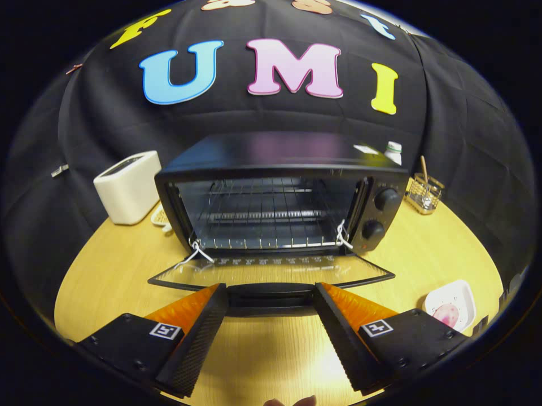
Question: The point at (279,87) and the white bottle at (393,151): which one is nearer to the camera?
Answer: white bottle at (393,151)

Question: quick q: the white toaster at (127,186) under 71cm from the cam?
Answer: Yes.

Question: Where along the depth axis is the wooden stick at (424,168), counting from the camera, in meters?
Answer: 0.422

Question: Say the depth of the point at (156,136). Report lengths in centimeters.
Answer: 57.1

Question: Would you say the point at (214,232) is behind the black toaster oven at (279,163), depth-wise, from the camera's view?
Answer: Yes.

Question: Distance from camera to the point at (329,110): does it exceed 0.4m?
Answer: Yes.

